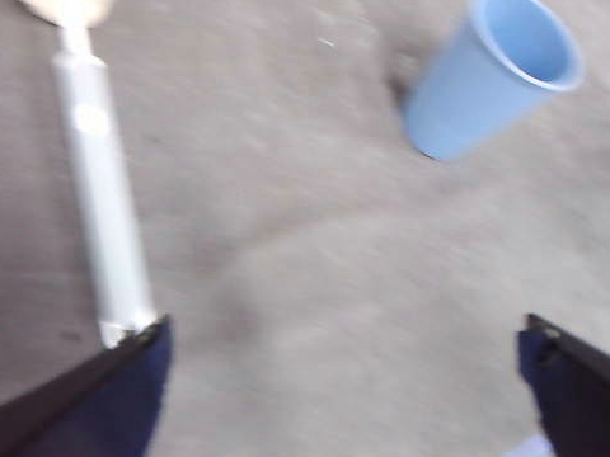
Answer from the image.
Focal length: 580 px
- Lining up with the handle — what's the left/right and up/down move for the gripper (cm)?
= left by 13.4, then up by 2.0
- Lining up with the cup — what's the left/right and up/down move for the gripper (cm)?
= right by 7.0, then up by 1.6
